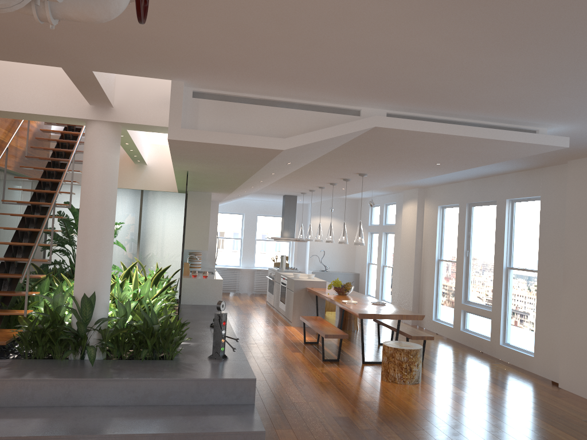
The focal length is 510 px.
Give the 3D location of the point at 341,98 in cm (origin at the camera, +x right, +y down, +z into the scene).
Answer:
(38, -95, 400)

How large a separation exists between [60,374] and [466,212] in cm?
665

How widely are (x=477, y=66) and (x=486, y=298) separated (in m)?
5.61

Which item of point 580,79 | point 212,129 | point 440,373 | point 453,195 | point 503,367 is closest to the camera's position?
point 580,79

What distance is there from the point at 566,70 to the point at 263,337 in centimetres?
600

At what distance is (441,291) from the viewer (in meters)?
9.31

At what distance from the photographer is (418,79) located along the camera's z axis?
3428mm

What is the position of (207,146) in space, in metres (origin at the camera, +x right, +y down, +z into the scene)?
(-0.67, -0.58, 3.97)

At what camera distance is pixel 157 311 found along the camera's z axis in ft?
18.0

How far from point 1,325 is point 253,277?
8953 mm

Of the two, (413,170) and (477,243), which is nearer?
(413,170)

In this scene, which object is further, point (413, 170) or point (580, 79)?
point (413, 170)

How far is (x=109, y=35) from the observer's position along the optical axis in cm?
296

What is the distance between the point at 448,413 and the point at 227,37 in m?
3.96

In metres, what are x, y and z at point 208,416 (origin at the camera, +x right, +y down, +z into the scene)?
(-0.66, 1.54, 3.99)

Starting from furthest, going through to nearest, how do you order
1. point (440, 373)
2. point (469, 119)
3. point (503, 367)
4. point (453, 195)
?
point (453, 195) > point (503, 367) > point (440, 373) > point (469, 119)

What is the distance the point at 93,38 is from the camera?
3.01 m

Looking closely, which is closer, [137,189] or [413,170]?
[413,170]

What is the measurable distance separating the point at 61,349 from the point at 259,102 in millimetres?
2841

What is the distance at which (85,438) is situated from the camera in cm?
351

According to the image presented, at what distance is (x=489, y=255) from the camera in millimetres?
7930

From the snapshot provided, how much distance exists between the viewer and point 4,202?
20.9 feet

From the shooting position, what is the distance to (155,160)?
897 centimetres
